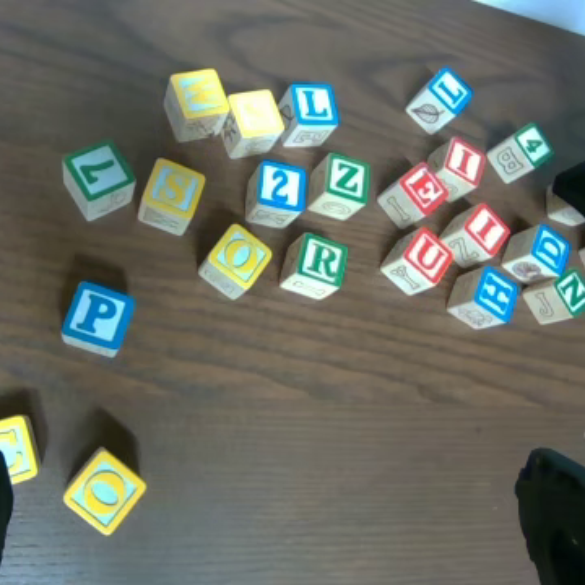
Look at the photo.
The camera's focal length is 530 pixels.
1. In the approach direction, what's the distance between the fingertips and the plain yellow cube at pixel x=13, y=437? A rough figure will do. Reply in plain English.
Still 5 in.
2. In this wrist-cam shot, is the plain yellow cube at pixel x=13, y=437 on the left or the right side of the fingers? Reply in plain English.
From what I can see, left.
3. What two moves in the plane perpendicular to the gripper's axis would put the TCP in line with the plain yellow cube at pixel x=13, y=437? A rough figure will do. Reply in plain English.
The gripper should go 5 in left and 4 in down.
